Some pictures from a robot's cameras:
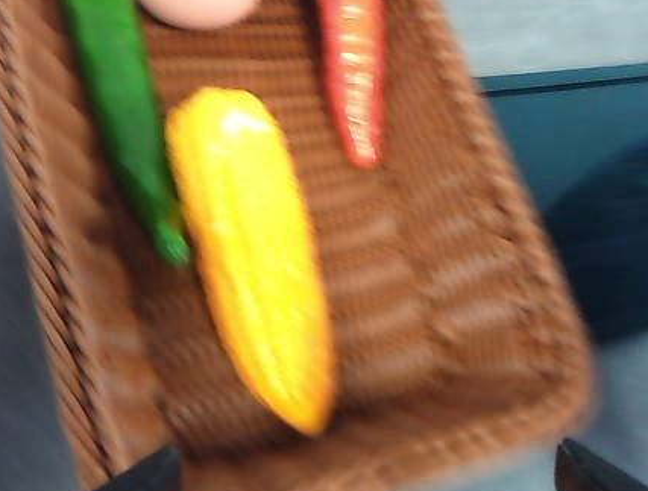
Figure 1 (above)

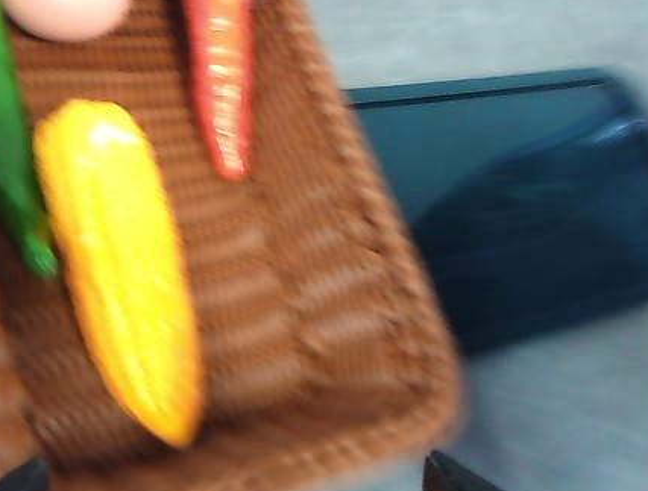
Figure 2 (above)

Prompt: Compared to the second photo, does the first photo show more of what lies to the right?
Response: no

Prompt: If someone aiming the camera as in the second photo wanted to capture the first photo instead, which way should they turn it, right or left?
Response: left

